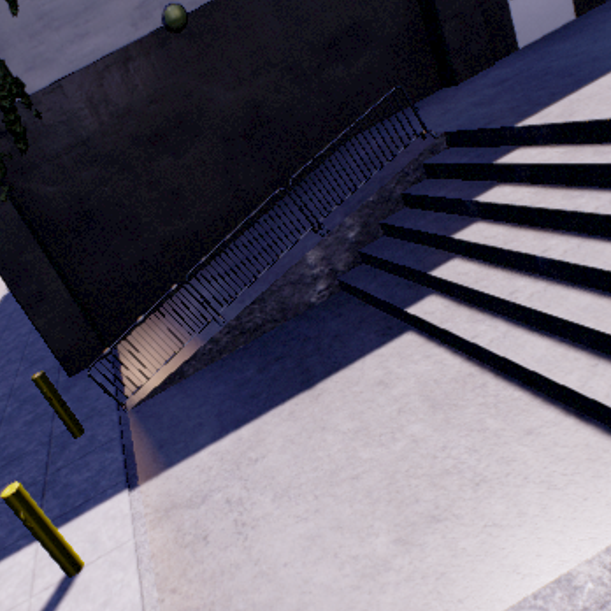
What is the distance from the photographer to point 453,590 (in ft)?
12.9

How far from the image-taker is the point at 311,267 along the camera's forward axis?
9.18 metres

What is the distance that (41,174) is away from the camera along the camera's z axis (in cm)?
1050

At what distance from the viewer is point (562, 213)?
6437 mm

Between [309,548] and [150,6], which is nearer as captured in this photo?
[309,548]

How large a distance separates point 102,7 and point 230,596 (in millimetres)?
10215

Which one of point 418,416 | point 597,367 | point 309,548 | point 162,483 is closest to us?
point 309,548

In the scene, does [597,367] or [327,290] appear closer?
[597,367]

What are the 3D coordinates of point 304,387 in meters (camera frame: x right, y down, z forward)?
(-0.04, 1.07, 7.17)

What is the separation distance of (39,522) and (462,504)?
4.00 metres

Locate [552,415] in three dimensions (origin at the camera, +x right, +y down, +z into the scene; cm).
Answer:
(211, 98, 513)

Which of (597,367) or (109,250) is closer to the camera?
(597,367)

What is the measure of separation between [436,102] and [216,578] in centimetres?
1017

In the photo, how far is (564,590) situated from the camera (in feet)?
12.1

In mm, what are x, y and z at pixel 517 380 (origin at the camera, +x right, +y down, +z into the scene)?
(2024, 759, 5740)

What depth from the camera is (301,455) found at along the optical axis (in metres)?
5.93

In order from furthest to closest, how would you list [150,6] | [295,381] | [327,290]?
[150,6] → [327,290] → [295,381]

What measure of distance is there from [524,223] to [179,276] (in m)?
7.16

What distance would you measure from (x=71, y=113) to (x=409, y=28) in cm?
713

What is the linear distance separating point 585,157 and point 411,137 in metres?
3.89

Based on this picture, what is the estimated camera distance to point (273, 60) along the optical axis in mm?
11646

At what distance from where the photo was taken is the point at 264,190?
1219 cm

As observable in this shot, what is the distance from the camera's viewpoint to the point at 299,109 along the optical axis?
12.1 metres
